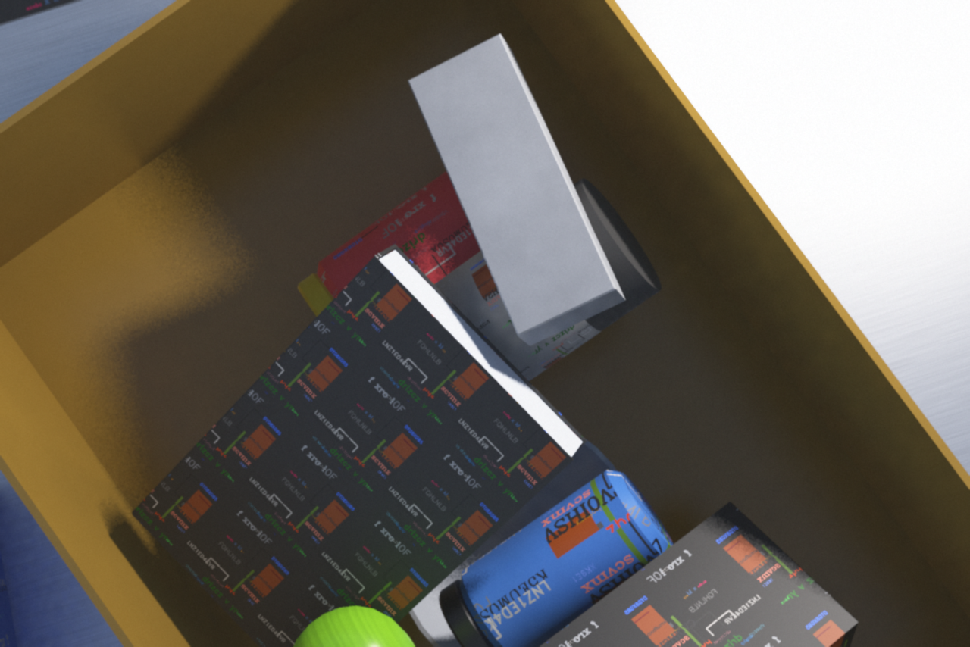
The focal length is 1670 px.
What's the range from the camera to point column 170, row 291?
108.1 centimetres.
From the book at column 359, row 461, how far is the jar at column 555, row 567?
12.9 centimetres.
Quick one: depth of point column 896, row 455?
95.2 centimetres.
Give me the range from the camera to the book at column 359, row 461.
90.1 centimetres.
